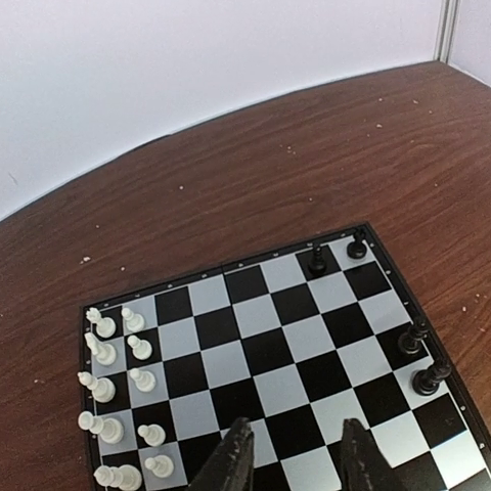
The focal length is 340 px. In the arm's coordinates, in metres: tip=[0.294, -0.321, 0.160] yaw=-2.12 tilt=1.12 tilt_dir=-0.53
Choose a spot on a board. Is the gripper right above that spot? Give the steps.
Board: pixel (285, 338)
Where the gripper would land: (304, 468)
Gap right in the picture ≈ -0.014 m
Gap up in the picture ≈ 0.096 m
Picture right, in the arm's axes = (cos(yaw), sin(yaw)) = (cos(-2.12), sin(-2.12)) = (-0.522, -0.853)
Picture up, in the arm's axes = (-sin(yaw), cos(yaw)) = (0.853, -0.522)
Move = gap right · picture right + gap up · picture up = -0.014 · (-0.522, -0.853) + 0.096 · (0.853, -0.522) = (0.089, -0.038) m
New position = tip + move = (0.294, -0.321) + (0.089, -0.038) = (0.383, -0.359) m
Distance to move = √(0.089² + (-0.038)²) = 0.097 m
Lined up (within 0.02 m)? 0.097 ≥ 0.02, so no
